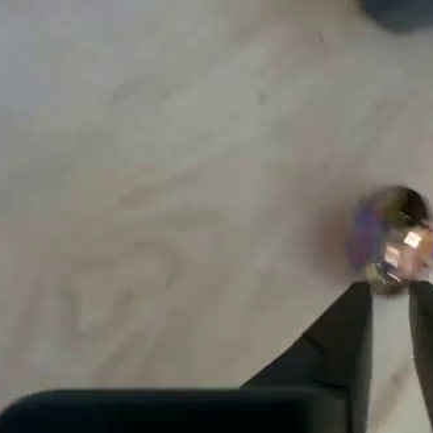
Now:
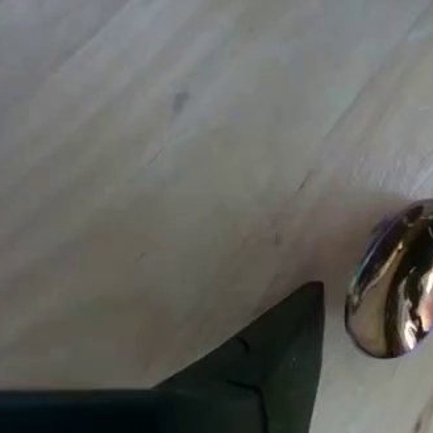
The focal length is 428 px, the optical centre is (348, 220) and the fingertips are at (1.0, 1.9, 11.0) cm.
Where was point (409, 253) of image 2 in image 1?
[388, 218]
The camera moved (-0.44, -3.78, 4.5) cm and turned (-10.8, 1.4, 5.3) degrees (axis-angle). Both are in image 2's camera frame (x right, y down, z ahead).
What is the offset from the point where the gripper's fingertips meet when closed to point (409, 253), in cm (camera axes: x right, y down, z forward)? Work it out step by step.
Match in image 1: (388, 218)
Lens distortion: small
With the camera's turn undone = (388, 218) rotated by (10.8, -1.4, -5.3) degrees = (374, 133)
Parallax in y = 133 − 253 = -120 px
Pixels from centre = 133 − 220 = -87 px
Depth = (focal length × move down − pixels from centre × move ahead) ÷ parallax = (428 × (-3.78) − (-87) × 4.5) ÷ (-120) = (-1617.84 − (-391.5)) ÷ (-120) = -1226.34 ÷ (-120) = 10.2 cm
Right of the camera = (x − centre x) × depth ÷ focal length = (409 − 348) × 10.2 ÷ 428 = 1.5 cm
Down from the camera = (y − centre y) × depth ÷ focal length = (253 − 220) × 10.2 ÷ 428 = 0.8 cm
From the fingertips = (right, down, depth) − fingertips = (1.5, 0.8, 10.2) − (1.0, 1.9, 11.0) = (0.5, -1.1, -0.8) cm
Would closing now pinch that exact spot? maybe
